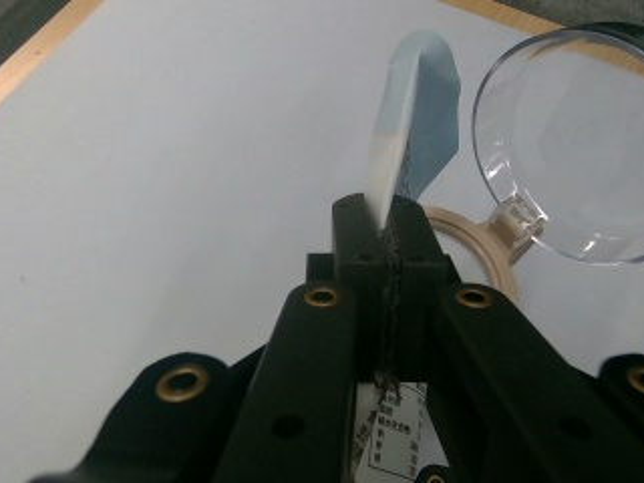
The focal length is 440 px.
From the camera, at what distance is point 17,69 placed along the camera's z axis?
39.3 cm

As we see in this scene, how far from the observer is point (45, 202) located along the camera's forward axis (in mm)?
332

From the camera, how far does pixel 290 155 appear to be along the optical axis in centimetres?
32.4

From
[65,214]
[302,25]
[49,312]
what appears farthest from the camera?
[302,25]

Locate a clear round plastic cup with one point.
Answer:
(600, 141)

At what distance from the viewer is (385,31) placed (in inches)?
14.09

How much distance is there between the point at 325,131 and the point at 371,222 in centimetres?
23.6

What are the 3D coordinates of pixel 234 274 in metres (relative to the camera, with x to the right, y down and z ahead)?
(-0.058, 0.022, 0.294)

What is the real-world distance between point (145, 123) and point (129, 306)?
0.147 m

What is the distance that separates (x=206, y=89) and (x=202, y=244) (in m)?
0.135

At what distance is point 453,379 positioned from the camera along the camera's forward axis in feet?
0.238

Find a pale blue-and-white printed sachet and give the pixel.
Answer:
[407,121]

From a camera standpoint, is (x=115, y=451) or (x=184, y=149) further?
(x=184, y=149)

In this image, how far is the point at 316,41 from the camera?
1.187ft

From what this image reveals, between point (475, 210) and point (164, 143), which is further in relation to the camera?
point (164, 143)

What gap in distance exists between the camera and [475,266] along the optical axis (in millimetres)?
195

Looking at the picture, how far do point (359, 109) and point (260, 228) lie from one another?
11.9 cm

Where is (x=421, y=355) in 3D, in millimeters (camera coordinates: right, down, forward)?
(20, 23, 87)

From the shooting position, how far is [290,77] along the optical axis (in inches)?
13.82
